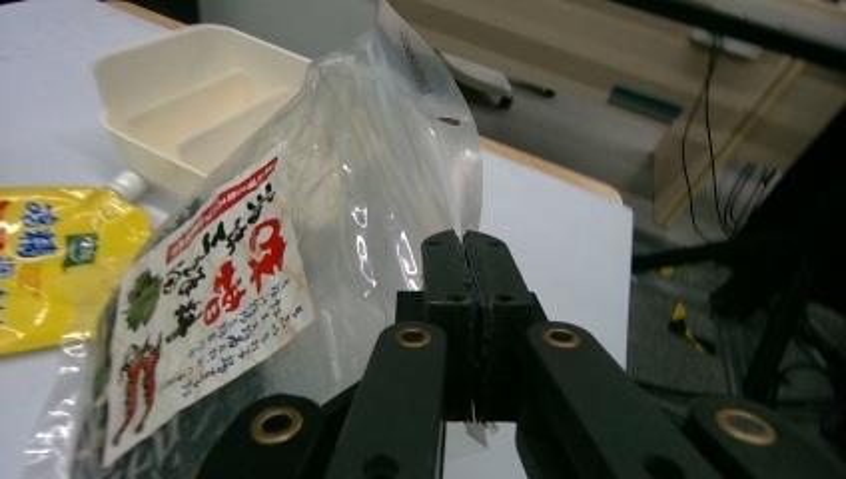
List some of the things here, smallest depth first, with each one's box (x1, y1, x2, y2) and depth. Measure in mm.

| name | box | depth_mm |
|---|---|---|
| yellow spout pouch | [0, 188, 152, 355] | 296 |
| cream plastic container | [94, 24, 309, 196] | 359 |

